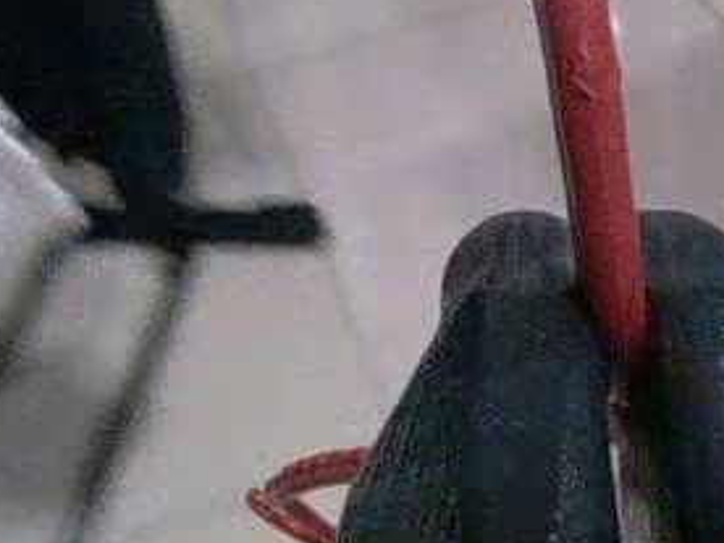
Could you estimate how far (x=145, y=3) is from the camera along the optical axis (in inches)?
33.36

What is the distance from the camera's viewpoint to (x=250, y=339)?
0.967 m

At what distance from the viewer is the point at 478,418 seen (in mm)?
64

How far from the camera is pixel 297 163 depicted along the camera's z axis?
43.40 inches

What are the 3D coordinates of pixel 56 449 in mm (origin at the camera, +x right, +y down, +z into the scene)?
(-242, 141, 923)

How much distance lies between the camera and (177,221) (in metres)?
1.019

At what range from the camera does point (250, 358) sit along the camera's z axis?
0.954 metres

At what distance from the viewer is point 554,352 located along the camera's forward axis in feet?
0.217

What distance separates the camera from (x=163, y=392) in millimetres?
943

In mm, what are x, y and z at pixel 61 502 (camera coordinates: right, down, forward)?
(-229, 176, 894)

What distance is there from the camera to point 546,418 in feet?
0.207
